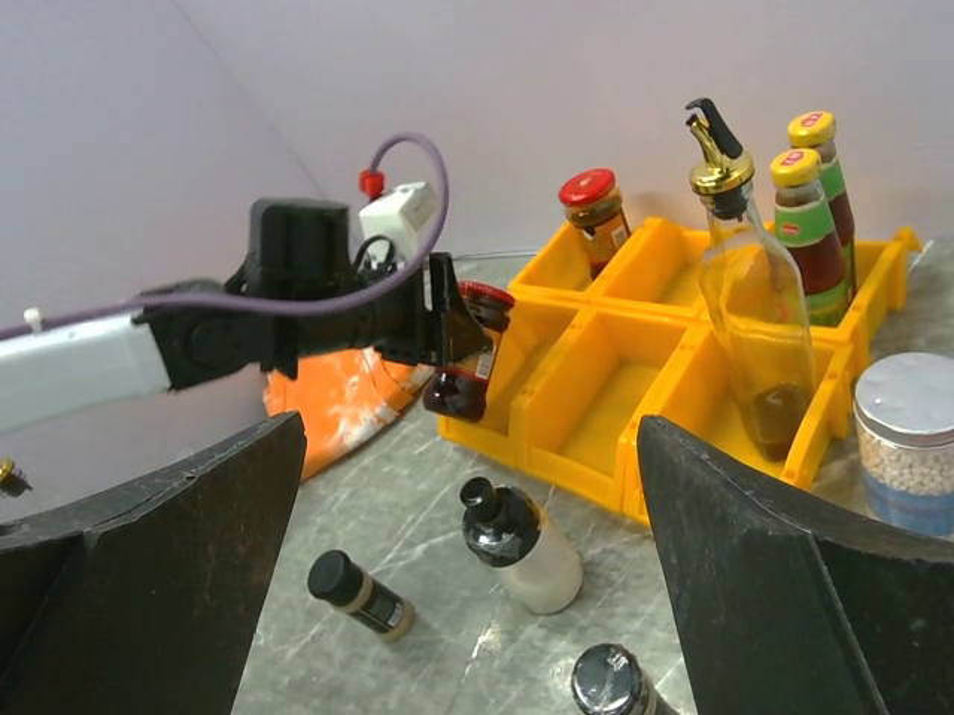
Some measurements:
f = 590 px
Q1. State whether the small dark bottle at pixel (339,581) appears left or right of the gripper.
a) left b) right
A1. a

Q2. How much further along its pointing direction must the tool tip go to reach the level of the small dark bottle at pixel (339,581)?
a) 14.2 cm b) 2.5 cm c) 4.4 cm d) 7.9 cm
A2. d

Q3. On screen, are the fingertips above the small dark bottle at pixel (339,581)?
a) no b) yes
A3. b

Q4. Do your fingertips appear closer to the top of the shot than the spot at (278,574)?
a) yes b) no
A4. a

